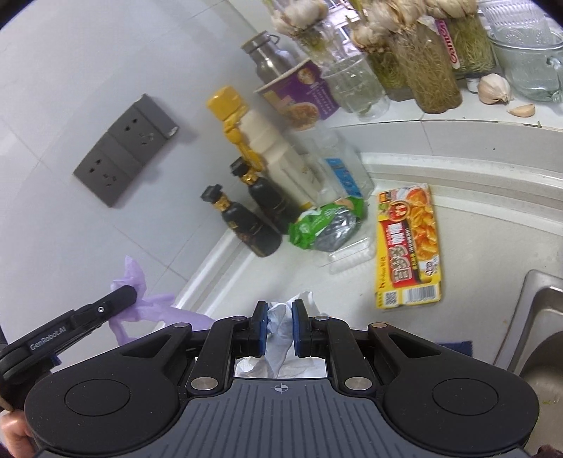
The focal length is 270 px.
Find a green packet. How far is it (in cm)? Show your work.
Pixel: (313, 231)
Opposite edges: (289, 241), (363, 216)
Span in pixels = sqrt((363 - 289)^2 + (241 - 216)^2) = 78 px
Real span ≈ 11.4 cm
Distance from the camera = focal length * real span / span in pixels = 270 * 11.4 / 78 = 39.5 cm
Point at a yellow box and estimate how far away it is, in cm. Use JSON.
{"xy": [407, 269], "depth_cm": 25.6}
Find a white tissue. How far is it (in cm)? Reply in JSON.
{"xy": [266, 364], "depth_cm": 11.1}
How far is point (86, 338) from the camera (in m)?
0.360
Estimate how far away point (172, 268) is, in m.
0.436
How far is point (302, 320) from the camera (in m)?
0.104
